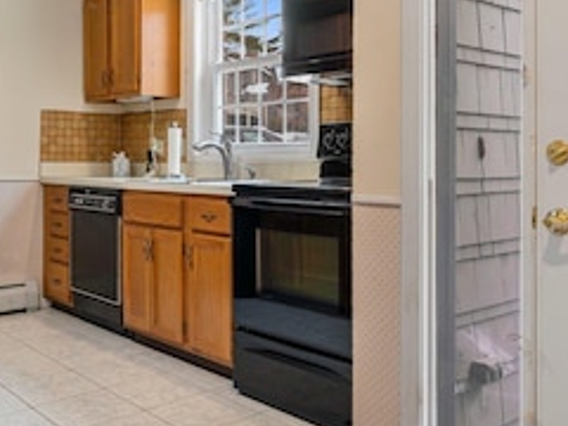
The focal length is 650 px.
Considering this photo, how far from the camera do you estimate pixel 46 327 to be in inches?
157

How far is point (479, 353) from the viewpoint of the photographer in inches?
89.9

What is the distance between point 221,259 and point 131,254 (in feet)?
2.63

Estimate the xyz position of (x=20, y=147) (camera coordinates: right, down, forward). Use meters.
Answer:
(-1.87, -0.47, 4.40)

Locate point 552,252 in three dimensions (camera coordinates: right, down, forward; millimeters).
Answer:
(704, 91, 1812)

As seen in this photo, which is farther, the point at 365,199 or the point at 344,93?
the point at 344,93

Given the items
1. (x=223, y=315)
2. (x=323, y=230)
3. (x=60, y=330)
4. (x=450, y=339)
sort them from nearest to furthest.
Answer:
(x=450, y=339) < (x=323, y=230) < (x=223, y=315) < (x=60, y=330)

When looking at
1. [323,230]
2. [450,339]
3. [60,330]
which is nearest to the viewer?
[450,339]

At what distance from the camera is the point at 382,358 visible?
7.41 feet

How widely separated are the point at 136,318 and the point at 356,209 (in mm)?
1841

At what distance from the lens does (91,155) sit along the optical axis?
188 inches

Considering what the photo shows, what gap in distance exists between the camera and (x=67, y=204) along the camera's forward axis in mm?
4230

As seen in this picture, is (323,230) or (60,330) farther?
(60,330)

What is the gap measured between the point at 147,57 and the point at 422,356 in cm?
285

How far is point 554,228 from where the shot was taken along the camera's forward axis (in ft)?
5.88

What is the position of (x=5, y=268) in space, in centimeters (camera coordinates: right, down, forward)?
(-190, 36, 432)

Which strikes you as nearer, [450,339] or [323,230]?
[450,339]

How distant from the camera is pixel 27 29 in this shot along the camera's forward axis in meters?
4.32

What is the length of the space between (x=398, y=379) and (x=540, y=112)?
0.96 meters

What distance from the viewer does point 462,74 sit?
7.09 ft

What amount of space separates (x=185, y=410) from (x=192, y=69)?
7.56 ft

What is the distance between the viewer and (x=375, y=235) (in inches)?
88.0

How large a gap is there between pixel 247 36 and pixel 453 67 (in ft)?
6.90
